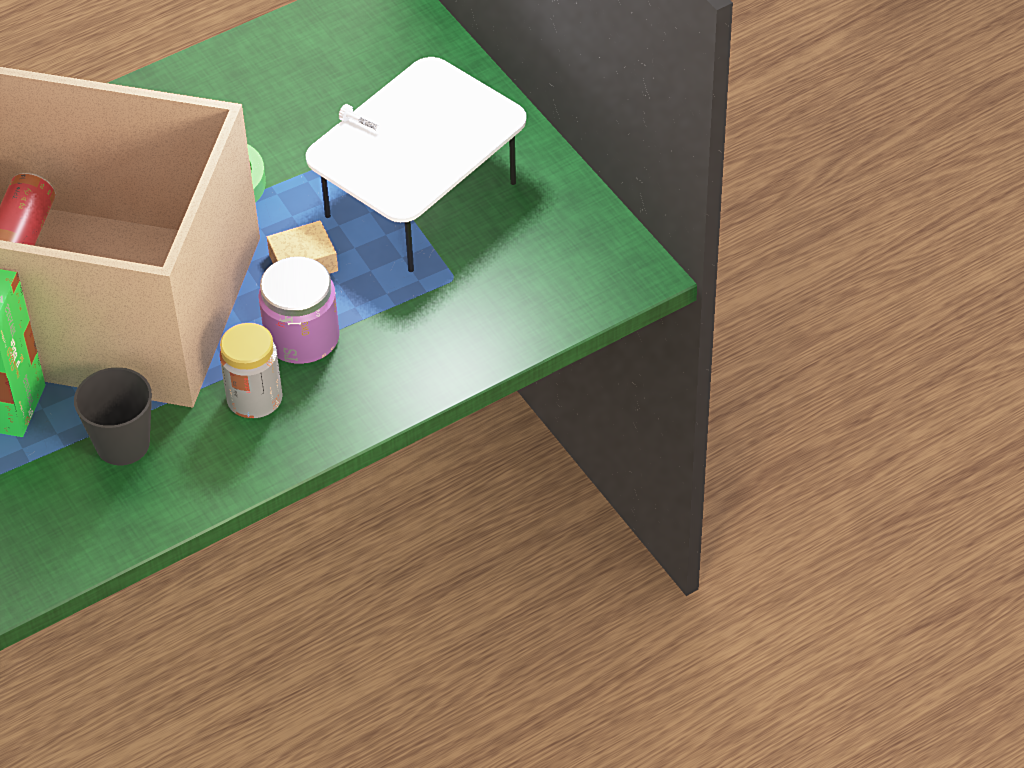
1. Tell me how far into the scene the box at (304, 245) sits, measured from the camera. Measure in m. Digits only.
3.09
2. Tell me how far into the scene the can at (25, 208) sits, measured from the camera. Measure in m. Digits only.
3.03
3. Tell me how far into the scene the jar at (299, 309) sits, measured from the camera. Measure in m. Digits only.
2.94
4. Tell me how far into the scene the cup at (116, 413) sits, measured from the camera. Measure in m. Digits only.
2.95
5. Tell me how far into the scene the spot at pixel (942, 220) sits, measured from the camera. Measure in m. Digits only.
3.97
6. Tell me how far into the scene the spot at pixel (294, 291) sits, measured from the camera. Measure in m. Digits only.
2.96
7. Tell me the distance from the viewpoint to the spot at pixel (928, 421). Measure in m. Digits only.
3.73
